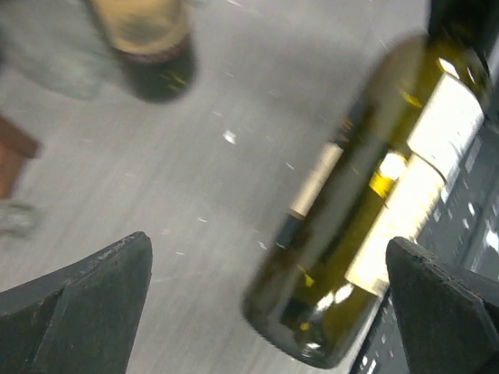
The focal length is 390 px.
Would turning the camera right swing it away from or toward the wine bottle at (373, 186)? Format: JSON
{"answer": "toward"}

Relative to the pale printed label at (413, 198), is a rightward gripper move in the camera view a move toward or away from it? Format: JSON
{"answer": "toward"}

